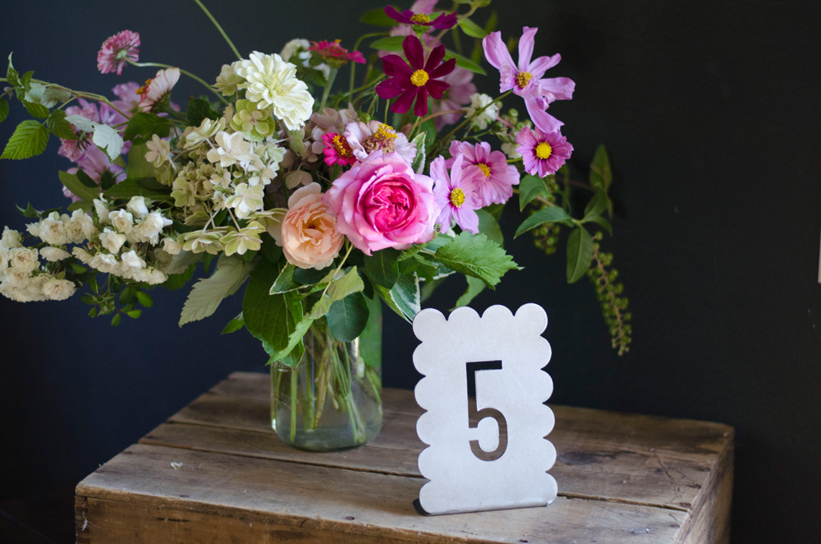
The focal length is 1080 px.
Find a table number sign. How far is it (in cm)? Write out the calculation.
Location: (488, 417)
Edge pixels: (485, 311), (487, 509)
Apparent size = sqrt((487 - 485)^2 + (509 - 311)^2) = 198 px
Actual size: about 15.3 cm
Depth = focal length * actual size / apparent size = 1080 * 15.3 / 198 = 83.5 cm
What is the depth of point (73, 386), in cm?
121.0
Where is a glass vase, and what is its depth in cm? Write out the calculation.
Location: (330, 390)
Edge pixels: (294, 446), (379, 306)
Apparent size = sqrt((379 - 294)^2 + (446 - 306)^2) = 164 px
Actual size: about 14.0 cm
Depth = focal length * actual size / apparent size = 1080 * 14.0 / 164 = 92.2 cm
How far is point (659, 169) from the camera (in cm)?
99.1
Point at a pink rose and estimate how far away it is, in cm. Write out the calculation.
Location: (383, 204)
Edge pixels: (325, 193), (436, 216)
Apparent size = sqrt((436 - 325)^2 + (216 - 193)^2) = 113 px
Actual size: about 7.8 cm
Depth = focal length * actual size / apparent size = 1080 * 7.8 / 113 = 74.5 cm
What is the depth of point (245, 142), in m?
0.755
